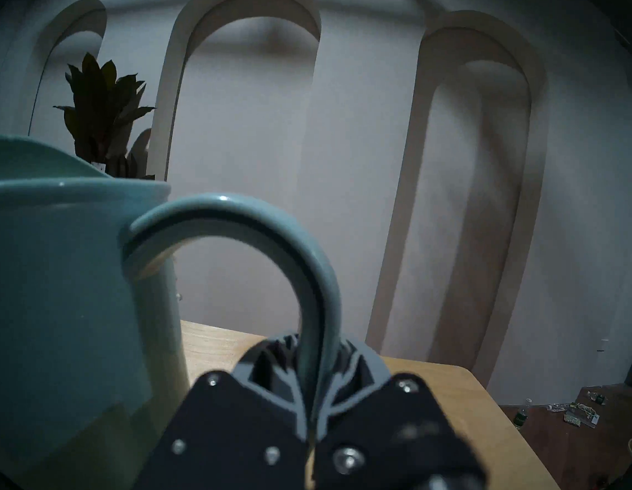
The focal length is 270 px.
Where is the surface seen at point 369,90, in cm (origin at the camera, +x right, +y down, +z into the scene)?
(26.0, -75.2, 126.0)

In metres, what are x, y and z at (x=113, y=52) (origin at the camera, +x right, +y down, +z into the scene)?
(-1.155, -1.116, 1.246)

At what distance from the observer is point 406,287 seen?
1564 millimetres

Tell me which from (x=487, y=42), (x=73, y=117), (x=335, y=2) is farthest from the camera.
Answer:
(x=487, y=42)

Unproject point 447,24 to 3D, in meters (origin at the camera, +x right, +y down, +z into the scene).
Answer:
(0.758, -1.262, 1.323)

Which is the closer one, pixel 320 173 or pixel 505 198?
pixel 320 173

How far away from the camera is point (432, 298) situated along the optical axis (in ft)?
5.140

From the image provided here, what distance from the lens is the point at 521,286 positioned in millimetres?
1342

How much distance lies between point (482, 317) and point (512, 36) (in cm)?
170.0

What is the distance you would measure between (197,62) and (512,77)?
1901mm

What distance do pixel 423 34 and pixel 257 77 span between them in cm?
91.7

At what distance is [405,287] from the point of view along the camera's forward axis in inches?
61.58

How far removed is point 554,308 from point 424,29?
1.688 metres

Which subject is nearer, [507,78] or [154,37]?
[154,37]

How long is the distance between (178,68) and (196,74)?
10.9 centimetres

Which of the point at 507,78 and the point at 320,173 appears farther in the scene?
the point at 507,78

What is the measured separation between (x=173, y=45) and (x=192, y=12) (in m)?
0.249

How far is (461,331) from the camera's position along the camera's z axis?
1586mm

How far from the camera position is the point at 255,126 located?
147.8cm

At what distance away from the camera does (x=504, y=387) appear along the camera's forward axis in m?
1.413

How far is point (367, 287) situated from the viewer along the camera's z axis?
1.367 meters

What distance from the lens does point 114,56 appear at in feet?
4.101

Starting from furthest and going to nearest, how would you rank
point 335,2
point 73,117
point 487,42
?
point 487,42 → point 335,2 → point 73,117
